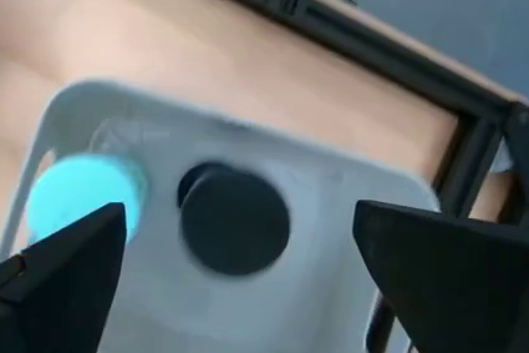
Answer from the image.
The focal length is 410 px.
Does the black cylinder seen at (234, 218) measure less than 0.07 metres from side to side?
yes
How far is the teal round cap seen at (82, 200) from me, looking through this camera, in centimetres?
Looks like 15.9 centimetres.
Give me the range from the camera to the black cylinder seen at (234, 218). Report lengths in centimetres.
Depth: 16.7 centimetres.
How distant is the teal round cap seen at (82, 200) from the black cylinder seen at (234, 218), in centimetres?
About 6.1 centimetres apart.
